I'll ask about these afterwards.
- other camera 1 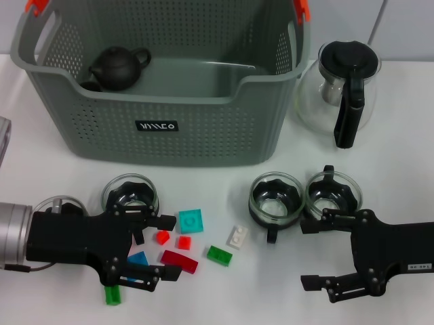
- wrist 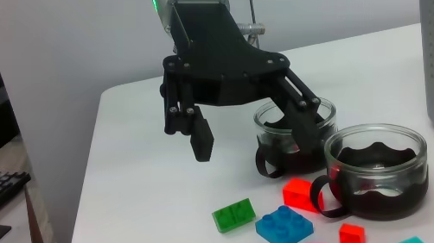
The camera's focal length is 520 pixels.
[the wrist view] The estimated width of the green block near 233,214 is 0.02 m.
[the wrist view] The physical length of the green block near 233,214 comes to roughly 0.03 m.
